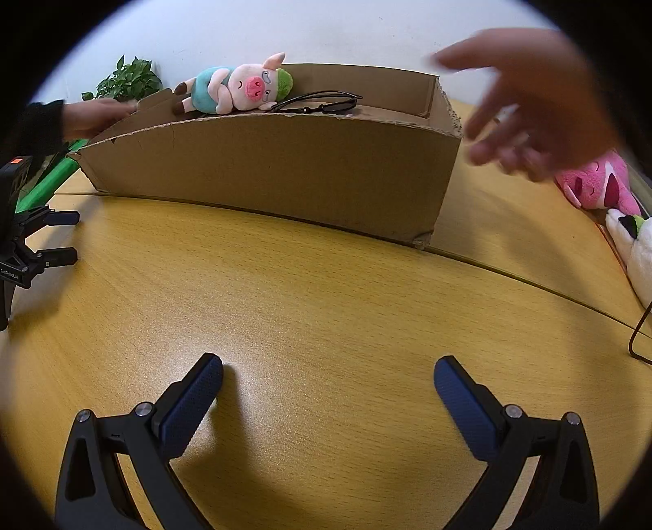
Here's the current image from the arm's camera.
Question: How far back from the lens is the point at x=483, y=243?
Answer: 16.1 centimeters

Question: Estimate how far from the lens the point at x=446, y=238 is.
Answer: 16.1 centimeters

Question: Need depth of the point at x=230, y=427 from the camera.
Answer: 9.3 centimeters

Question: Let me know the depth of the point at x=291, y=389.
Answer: 10.4 centimeters

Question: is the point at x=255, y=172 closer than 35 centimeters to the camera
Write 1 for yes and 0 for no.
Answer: 1

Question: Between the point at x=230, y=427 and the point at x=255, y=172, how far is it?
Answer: 14.2 centimeters

